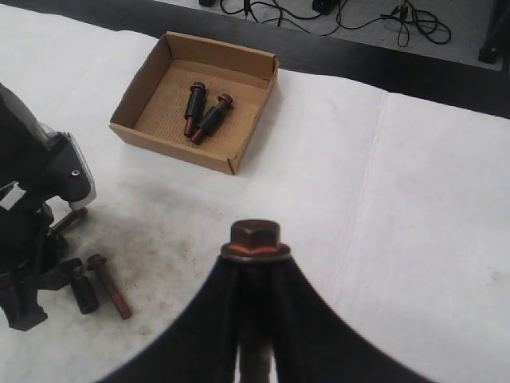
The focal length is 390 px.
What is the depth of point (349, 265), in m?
0.40
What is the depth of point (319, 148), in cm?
46.0
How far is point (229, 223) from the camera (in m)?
0.43
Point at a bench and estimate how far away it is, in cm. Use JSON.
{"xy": [382, 200], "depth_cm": 42.6}
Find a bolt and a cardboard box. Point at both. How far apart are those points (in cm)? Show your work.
Bolt: at (255, 240), depth ≈ 11.2 cm
Cardboard box: at (171, 145), depth ≈ 43.6 cm
Gap in the image plane ≈ 10.6 cm
Depth gap = 43.6 - 11.2 = 32.4 cm
Total distance = sqrt(gap in the image plane^2 + depth gap^2) = sqrt(10.6^2 + 32.4^2) = 34.1 cm
